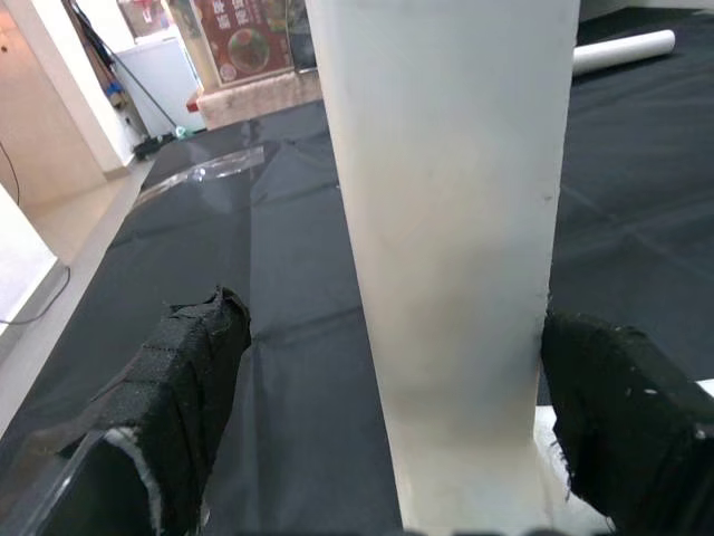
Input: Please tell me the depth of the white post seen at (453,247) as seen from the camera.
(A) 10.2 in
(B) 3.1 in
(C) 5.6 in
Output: (B) 3.1 in
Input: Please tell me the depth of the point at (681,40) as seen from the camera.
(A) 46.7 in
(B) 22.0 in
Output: (B) 22.0 in
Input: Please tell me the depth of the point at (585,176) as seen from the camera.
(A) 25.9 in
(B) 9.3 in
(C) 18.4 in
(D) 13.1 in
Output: (D) 13.1 in
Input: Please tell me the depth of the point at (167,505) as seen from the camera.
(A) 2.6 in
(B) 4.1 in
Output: (A) 2.6 in
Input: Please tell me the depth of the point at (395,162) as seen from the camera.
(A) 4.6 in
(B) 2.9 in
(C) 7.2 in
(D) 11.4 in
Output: (B) 2.9 in
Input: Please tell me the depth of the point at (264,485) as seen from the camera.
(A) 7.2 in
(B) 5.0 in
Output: (A) 7.2 in
